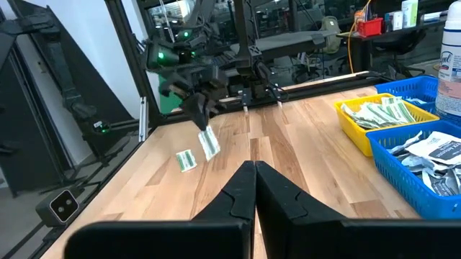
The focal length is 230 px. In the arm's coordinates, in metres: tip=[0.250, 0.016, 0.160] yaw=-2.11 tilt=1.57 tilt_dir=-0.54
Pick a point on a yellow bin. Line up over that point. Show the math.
Yellow bin: pixel (354, 130)
Where the gripper would land: below the picture
Offset right in the picture ≈ 0.169 m
Offset up in the picture ≈ 0.276 m
Picture right, in the arm's axes = (cos(yaw), sin(yaw)) = (cos(-2.11), sin(-2.11)) = (-0.513, -0.858)
Picture up, in the arm's axes = (-sin(yaw), cos(yaw)) = (0.858, -0.513)
Move = offset right · picture right + offset up · picture up = 0.169 · (-0.513, -0.858) + 0.276 · (0.858, -0.513) = (0.150, -0.287) m
Target = tip + move = (0.250, 0.016) + (0.150, -0.287) = (0.400, -0.271) m
Distance to move = √(0.150² + (-0.287)²) = 0.324 m
Lined up before the move (within 0.02 m)? 0.324 ≥ 0.02, so no
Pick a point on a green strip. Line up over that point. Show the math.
Green strip: pixel (180, 160)
Where the gripper would land: below the picture
Offset right in the picture ≈ -0.173 m
Offset up in the picture ≈ 0.361 m
Picture right, in the arm's axes = (cos(yaw), sin(yaw)) = (cos(-2.11), sin(-2.11)) = (-0.513, -0.858)
Picture up, in the arm's axes = (-sin(yaw), cos(yaw)) = (0.858, -0.513)
Move = offset right · picture right + offset up · picture up = -0.173 · (-0.513, -0.858) + 0.361 · (0.858, -0.513) = (0.398, -0.037) m
Target = tip + move = (0.250, 0.016) + (0.398, -0.037) = (0.648, -0.021) m
Distance to move = √(0.398² + (-0.037)²) = 0.400 m
Lined up before the move (within 0.02 m)? 0.400 ≥ 0.02, so no
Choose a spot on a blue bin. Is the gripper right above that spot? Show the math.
Blue bin: pixel (436, 207)
Where the gripper would land: below the picture
Offset right in the picture ≈ 0.163 m
Offset up in the picture ≈ 0.092 m
Picture right, in the arm's axes = (cos(yaw), sin(yaw)) = (cos(-2.11), sin(-2.11)) = (-0.513, -0.858)
Picture up, in the arm's axes = (-sin(yaw), cos(yaw)) = (0.858, -0.513)
Move = offset right · picture right + offset up · picture up = 0.163 · (-0.513, -0.858) + 0.092 · (0.858, -0.513) = (-0.005, -0.187) m
Target = tip + move = (0.250, 0.016) + (-0.005, -0.187) = (0.245, -0.171) m
Distance to move = √((-0.005)² + (-0.187)²) = 0.187 m
Lined up (within 0.02 m)? 0.187 ≥ 0.02, so no
